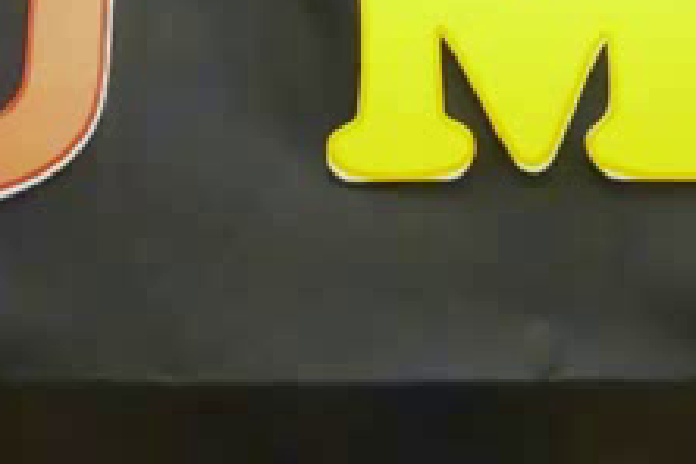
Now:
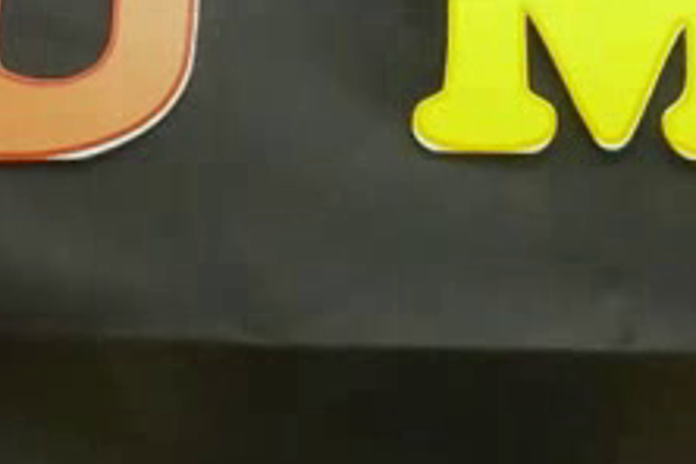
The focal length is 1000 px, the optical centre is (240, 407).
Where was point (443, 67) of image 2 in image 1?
[357, 94]
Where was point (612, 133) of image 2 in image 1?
[534, 155]
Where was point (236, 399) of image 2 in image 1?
[154, 437]
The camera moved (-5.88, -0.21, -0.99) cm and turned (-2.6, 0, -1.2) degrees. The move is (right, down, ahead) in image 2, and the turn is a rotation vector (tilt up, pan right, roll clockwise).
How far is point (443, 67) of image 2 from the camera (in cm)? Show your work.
In image 1: (357, 94)
Lens distortion: too large to triangulate
Depth: about 69.5 cm
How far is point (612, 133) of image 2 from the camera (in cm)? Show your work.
In image 1: (534, 155)
Lens distortion: too large to triangulate
Depth: about 68.1 cm
